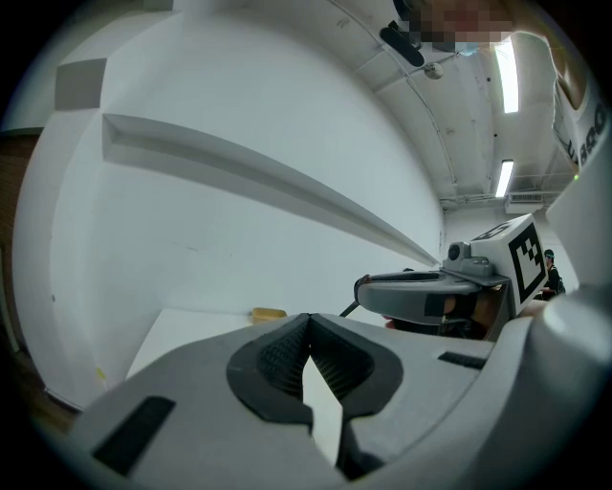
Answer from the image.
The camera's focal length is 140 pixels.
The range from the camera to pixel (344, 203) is 905 mm.
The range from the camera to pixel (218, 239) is 592 mm.
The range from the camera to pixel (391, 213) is 1150 mm.
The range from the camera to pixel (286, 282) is 779 mm.
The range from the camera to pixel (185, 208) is 505 mm.
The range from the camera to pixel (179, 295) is 492 mm.
